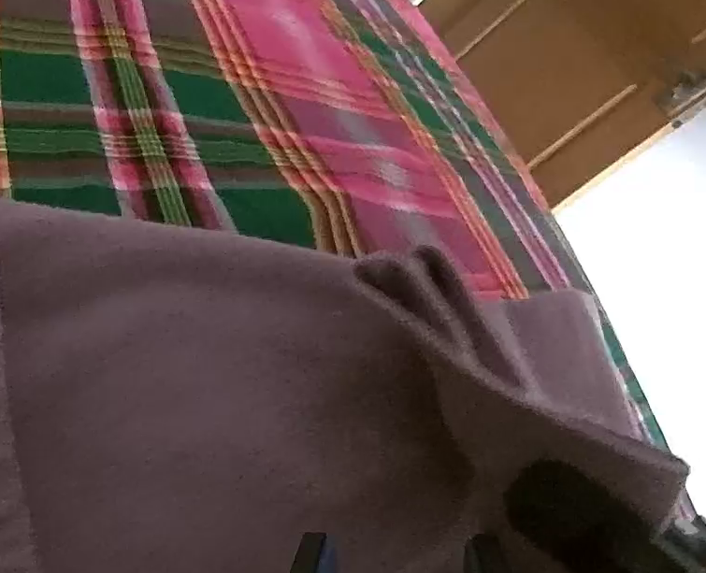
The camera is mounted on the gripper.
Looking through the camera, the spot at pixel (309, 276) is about 0.18 meters away.
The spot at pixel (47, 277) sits 0.12 meters from the camera.
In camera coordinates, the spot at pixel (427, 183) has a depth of 0.33 meters.
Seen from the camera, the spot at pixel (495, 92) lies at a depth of 1.60 meters.
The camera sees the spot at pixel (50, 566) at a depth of 0.09 meters.
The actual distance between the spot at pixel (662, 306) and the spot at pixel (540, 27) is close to 0.87 meters.
